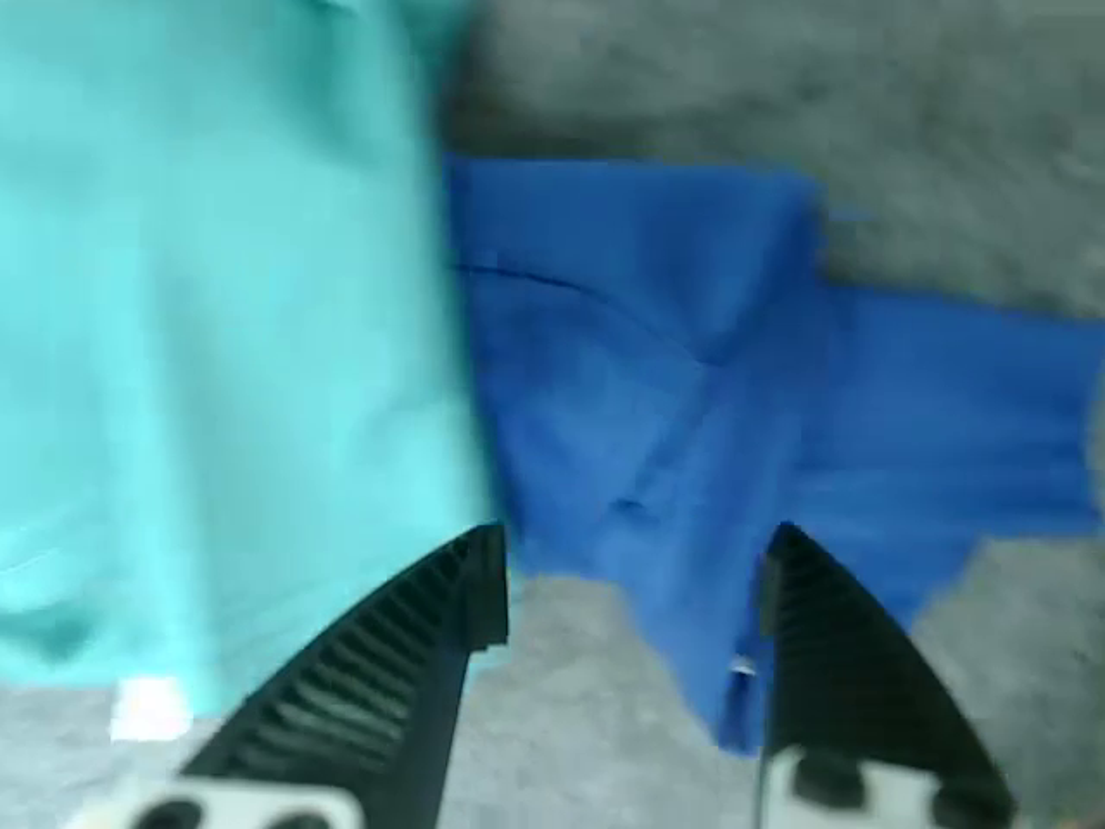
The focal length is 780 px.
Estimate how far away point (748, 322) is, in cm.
14.5
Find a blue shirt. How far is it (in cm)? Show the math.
Position in the image: (693, 398)
Edge pixels: (495, 451), (1088, 472)
Size in pixels = √((1088 − 495)² + (472 − 451)²) = 593 px
True size ≈ 12.3 cm
Distance = focal length × true size / size in pixels = 780 × 12.3 / 593 = 16.2 cm
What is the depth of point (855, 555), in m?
0.18
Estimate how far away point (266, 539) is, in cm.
14.3
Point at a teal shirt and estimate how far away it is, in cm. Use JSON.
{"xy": [206, 348], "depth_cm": 13.0}
